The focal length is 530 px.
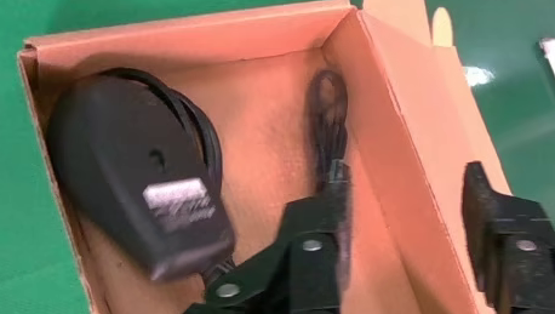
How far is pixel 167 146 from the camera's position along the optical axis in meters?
0.26

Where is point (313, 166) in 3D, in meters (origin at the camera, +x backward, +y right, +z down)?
(-0.344, 0.024, 0.006)

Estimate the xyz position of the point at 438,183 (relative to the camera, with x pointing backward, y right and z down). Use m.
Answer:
(-0.314, 0.099, 0.016)

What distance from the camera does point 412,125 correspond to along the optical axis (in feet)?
1.03

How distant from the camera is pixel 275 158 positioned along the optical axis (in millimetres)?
336

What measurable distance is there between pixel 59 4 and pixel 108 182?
132 mm

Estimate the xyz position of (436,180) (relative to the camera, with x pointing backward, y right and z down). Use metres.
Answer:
(-0.314, 0.098, 0.014)

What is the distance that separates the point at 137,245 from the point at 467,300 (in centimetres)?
19.2

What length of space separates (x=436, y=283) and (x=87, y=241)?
20.2cm

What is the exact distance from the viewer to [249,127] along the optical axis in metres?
0.33

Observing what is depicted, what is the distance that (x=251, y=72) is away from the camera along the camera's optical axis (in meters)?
0.34

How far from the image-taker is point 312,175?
34.2cm

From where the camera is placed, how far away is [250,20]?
0.29 meters

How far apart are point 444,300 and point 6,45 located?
28.6 centimetres

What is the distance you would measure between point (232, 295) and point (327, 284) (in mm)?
19

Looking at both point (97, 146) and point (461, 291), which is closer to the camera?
point (97, 146)

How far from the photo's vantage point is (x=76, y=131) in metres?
0.25

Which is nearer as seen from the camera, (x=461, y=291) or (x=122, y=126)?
(x=122, y=126)

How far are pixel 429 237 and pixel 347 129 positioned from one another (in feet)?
0.30

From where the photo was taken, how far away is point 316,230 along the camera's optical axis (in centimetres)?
12.3
